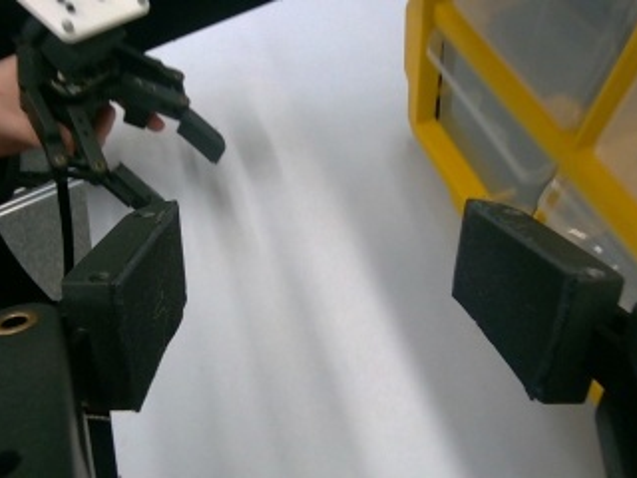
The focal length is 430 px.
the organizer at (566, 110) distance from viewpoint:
18.8 cm
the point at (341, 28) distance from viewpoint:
43.5 cm
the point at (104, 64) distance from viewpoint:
27.4 cm
